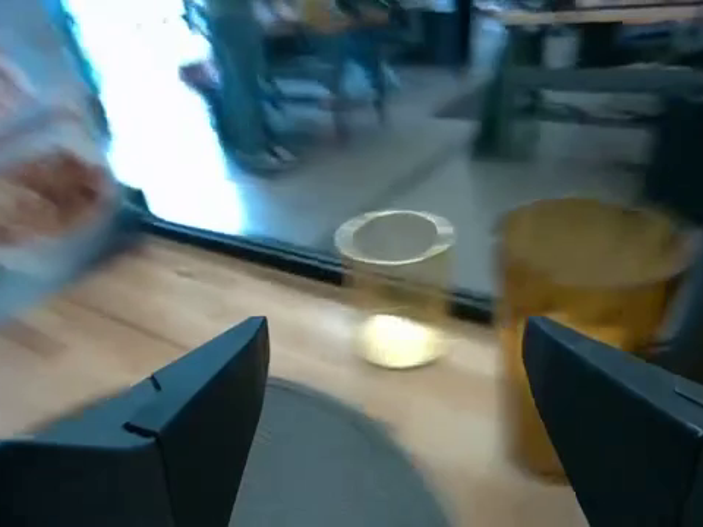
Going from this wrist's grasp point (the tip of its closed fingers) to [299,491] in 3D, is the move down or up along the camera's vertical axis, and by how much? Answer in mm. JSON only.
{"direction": "down", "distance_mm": 127}

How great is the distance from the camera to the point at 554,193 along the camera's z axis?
2.461m

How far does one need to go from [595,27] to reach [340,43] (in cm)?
175.5

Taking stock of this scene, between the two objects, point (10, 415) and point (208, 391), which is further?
point (10, 415)

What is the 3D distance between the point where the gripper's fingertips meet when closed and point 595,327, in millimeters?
153

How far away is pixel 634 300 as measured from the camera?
20.8 centimetres

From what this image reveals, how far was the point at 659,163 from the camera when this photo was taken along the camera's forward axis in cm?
198.9

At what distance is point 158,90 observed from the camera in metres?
3.705

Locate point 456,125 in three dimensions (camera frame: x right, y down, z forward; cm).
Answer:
(80.4, -106.2, 366.6)

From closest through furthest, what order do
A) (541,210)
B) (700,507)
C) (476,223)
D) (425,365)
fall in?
(700,507)
(541,210)
(425,365)
(476,223)

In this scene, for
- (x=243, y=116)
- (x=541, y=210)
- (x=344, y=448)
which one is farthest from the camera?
(x=243, y=116)

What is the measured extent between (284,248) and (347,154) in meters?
2.958

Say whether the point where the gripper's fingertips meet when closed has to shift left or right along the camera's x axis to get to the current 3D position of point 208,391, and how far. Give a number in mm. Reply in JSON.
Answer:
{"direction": "left", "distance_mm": 34}

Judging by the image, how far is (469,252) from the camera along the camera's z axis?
210.1 centimetres

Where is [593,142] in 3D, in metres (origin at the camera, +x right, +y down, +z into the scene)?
(1.521, -0.758, 2.964)

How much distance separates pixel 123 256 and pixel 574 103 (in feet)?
9.939

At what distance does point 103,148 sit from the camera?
542mm

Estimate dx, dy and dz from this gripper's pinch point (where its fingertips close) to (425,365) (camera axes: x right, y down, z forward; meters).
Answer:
(0.047, 0.064, 0.280)

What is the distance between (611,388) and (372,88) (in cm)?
392.6

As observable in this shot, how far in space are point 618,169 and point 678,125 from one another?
2.554 ft

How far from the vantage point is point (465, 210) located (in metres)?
2.459

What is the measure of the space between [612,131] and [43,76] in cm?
329.9

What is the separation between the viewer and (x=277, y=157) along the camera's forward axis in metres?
3.524

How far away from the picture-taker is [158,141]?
3.867 m

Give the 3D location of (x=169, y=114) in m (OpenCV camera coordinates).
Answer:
(-1.448, -1.181, 3.835)

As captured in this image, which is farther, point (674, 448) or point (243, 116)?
point (243, 116)
